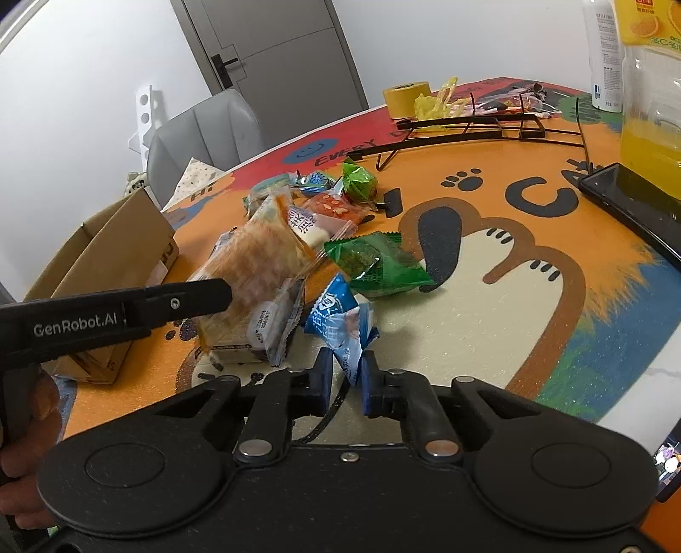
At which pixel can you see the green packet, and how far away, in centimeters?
(375, 264), 18.1 centimeters

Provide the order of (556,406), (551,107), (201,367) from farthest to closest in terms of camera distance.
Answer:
(551,107) → (201,367) → (556,406)

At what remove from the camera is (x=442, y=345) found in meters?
0.17

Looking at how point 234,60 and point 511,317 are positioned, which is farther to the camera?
point 234,60

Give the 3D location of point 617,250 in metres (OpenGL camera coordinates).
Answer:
(0.191, 0.022, -0.167)

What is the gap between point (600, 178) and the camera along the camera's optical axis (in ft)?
0.68

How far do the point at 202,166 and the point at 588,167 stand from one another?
1.11 meters

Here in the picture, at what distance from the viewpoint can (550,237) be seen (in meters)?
0.20

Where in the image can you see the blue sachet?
(341, 323)

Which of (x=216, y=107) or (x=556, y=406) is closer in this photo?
(x=556, y=406)

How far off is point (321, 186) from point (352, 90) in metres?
1.88

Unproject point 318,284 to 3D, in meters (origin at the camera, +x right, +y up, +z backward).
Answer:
(-0.023, -0.003, -0.237)

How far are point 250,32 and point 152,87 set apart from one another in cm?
66.7

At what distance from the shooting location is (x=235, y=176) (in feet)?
1.73

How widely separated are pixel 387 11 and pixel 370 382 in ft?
4.81

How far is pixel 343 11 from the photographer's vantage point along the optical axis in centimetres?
133.7

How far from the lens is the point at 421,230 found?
0.25 meters

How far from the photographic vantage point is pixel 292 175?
0.37 m

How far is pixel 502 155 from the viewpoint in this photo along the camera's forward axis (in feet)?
0.98
